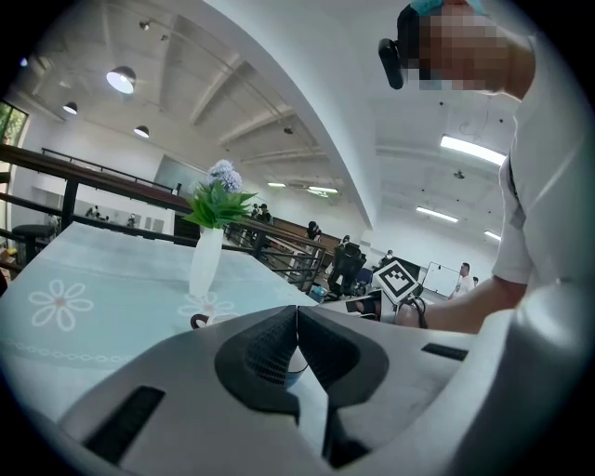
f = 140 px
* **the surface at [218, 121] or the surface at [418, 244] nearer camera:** surface at [218, 121]
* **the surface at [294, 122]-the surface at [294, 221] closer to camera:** surface at [294, 122]
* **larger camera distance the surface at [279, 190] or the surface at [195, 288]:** surface at [279, 190]
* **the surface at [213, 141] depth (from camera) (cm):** 426
